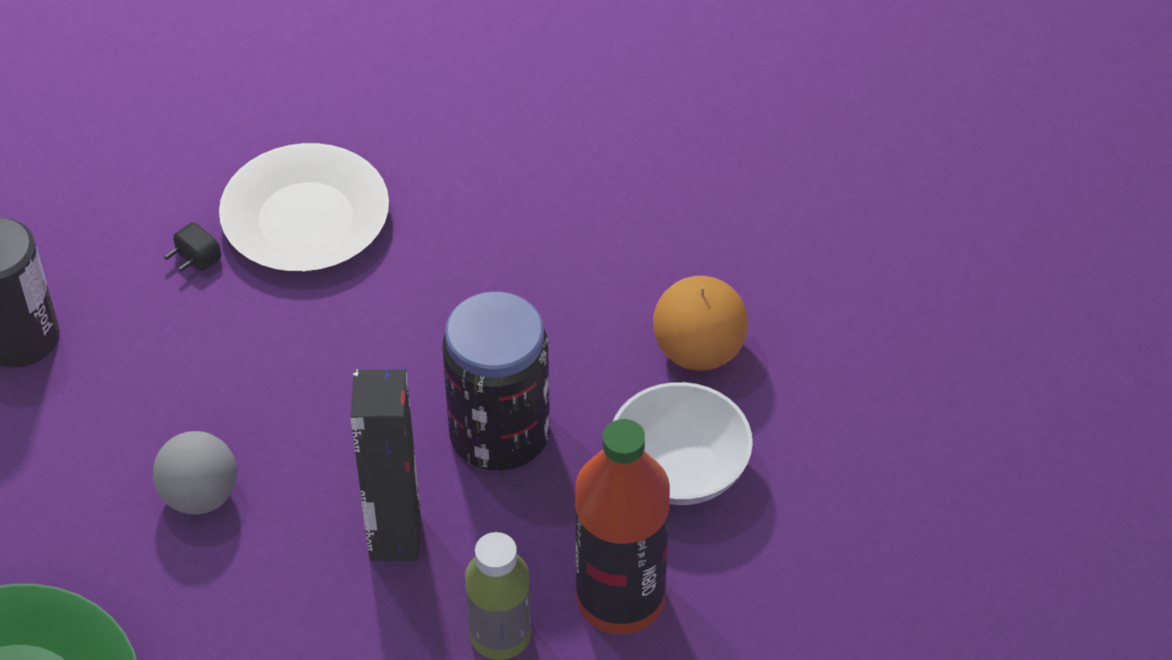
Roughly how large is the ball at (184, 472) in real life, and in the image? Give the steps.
Physical size ≈ 6.4 cm
Edges: (153, 472), (236, 472)
Size in the image = 236 − 153 = 83 px
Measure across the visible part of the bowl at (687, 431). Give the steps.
Physical size ≈ 10.2 cm
Edges: (657, 385), (726, 489)
Size in the image = √((726 − 657)² + (489 − 385)²) = 125 px
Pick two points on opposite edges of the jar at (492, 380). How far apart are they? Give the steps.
Physical size ≈ 8.0 cm
Edges: (445, 382), (548, 379)
Size in the image = √((548 − 445)² + (382 − 379)²) = 103 px
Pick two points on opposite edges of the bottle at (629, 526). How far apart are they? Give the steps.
Physical size ≈ 6.7 cm
Edges: (576, 526), (668, 526)
Size in the image = 668 − 576 = 92 px
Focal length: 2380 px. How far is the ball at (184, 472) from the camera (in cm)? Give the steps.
Depth = focal length × physical size ÷ size in the image = 2380 × 6.4 ÷ 83 = 183.5 cm
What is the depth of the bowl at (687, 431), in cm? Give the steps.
Depth = focal length × physical size ÷ size in the image = 2380 × 10.2 ÷ 125 = 194.2 cm
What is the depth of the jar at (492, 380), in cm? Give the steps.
Depth = focal length × physical size ÷ size in the image = 2380 × 8.0 ÷ 103 = 184.9 cm
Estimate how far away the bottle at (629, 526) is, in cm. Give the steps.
Depth = focal length × physical size ÷ size in the image = 2380 × 6.7 ÷ 92 = 173.3 cm
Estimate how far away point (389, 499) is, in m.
1.80
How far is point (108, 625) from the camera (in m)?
1.81
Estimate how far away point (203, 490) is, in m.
1.85
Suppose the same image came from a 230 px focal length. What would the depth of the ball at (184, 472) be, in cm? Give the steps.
Depth = focal length × physical size ÷ size in the image = 230 × 6.4 ÷ 83 = 17.7 cm
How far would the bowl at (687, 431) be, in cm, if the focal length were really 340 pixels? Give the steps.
Depth = focal length × physical size ÷ size in the image = 340 × 10.2 ÷ 125 = 27.7 cm
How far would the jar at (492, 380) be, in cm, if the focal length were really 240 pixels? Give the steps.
Depth = focal length × physical size ÷ size in the image = 240 × 8.0 ÷ 103 = 18.6 cm
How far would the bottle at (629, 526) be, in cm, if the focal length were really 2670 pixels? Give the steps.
Depth = focal length × physical size ÷ size in the image = 2670 × 6.7 ÷ 92 = 194.4 cm
